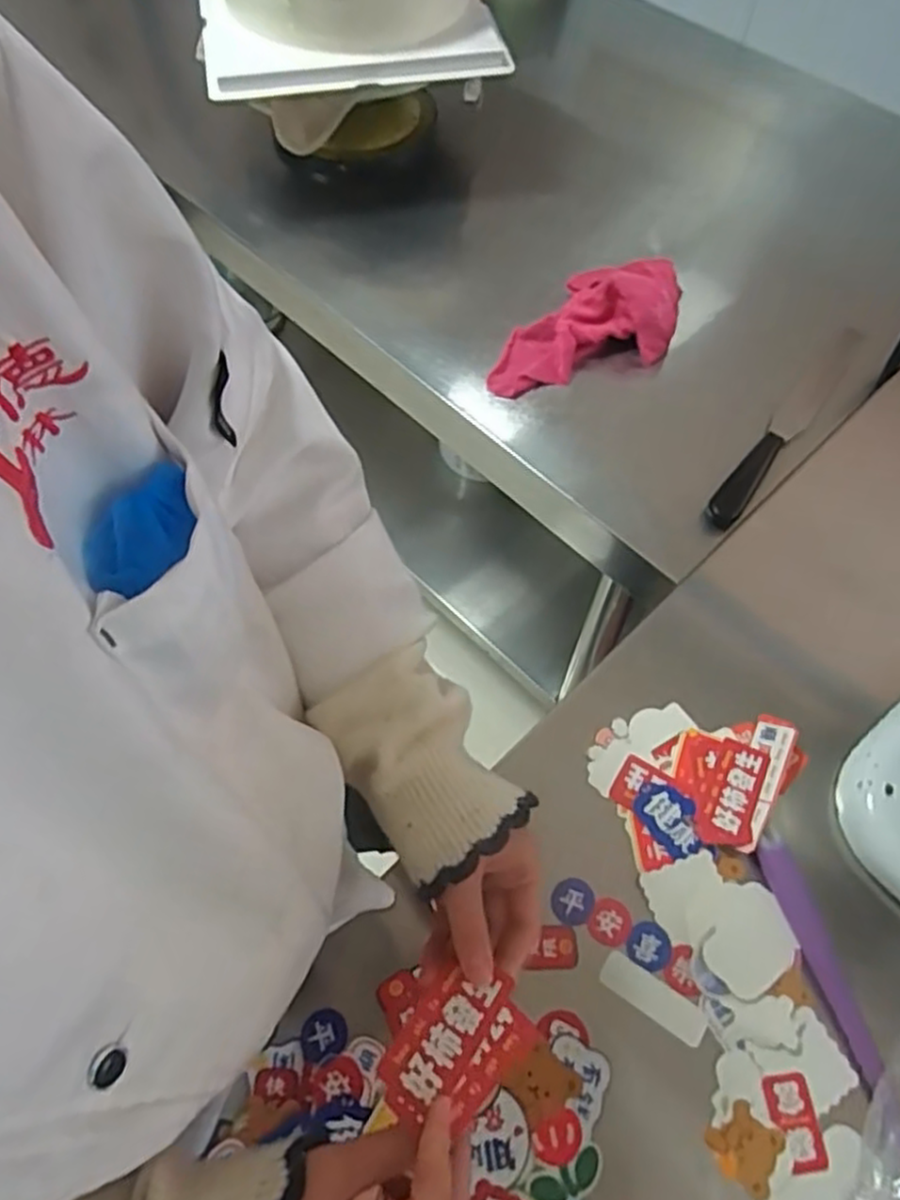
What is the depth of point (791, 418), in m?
0.686
